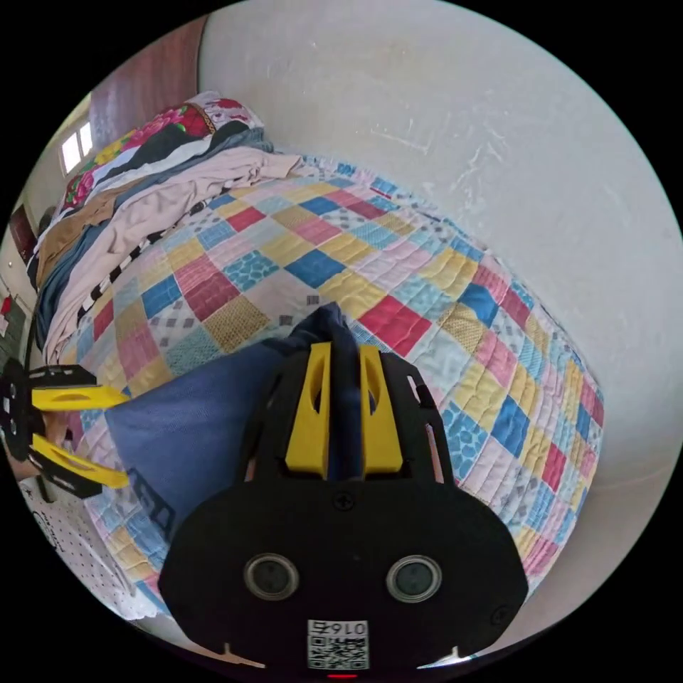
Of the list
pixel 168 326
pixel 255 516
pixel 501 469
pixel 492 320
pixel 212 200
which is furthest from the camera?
pixel 212 200

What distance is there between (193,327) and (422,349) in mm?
310

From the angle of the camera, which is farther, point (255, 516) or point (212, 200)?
point (212, 200)

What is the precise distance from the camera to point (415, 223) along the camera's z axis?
0.378 meters

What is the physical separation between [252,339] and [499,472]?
363mm

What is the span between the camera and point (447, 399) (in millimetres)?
218

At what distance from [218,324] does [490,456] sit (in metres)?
0.396

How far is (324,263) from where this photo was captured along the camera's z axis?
11.63 inches

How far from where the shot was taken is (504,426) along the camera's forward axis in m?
0.209

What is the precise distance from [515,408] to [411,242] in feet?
1.109

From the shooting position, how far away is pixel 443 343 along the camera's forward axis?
0.249 meters

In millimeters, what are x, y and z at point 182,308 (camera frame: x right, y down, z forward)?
(-242, -57, 241)

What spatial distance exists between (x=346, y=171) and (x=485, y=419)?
68.7cm

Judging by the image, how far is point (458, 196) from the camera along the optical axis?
33.6 cm

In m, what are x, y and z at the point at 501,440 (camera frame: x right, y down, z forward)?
(0.214, 0.126, 0.200)

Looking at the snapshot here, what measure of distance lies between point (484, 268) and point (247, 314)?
17.13 inches

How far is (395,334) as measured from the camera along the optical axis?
24.8 centimetres

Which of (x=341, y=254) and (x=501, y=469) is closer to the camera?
(x=501, y=469)

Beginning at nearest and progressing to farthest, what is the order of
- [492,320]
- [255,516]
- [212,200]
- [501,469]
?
[255,516], [501,469], [492,320], [212,200]

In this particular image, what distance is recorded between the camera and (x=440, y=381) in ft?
0.743

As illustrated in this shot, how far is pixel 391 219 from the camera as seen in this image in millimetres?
374

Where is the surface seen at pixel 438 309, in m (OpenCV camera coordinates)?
(0.141, -0.055, 0.273)

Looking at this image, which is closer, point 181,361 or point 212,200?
point 181,361
